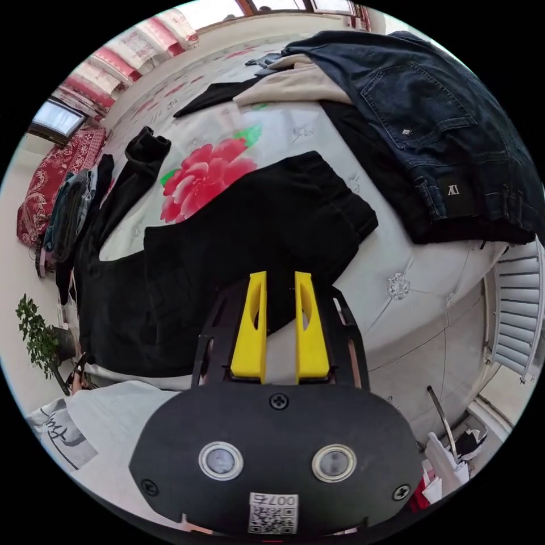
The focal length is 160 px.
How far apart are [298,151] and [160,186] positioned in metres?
0.448

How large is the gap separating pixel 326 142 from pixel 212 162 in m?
0.309

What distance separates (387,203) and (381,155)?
0.407 feet

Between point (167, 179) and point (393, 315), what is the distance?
2.357 feet

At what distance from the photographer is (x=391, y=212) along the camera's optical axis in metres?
0.255

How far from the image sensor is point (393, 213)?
0.253m

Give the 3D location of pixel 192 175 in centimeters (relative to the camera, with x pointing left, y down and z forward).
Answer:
(22.7, -29.9, 37.7)

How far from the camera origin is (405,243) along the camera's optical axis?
24.6cm

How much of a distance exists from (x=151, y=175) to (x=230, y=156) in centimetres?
32.9

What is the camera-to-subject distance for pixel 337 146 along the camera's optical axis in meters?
0.288

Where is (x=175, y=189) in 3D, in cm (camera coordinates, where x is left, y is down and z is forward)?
(28.7, -26.7, 38.9)

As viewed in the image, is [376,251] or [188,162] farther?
[188,162]

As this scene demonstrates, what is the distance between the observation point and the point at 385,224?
258mm

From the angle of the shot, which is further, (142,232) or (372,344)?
(142,232)

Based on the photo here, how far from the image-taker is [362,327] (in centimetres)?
25.6

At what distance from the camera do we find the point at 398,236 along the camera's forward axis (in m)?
0.250

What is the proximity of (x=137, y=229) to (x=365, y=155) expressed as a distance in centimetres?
70.0

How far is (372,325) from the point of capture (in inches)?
9.95

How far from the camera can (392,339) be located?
24.1 centimetres

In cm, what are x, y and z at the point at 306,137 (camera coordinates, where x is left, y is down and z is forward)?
(-9.3, -35.6, 30.7)

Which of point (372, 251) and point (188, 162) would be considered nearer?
point (372, 251)
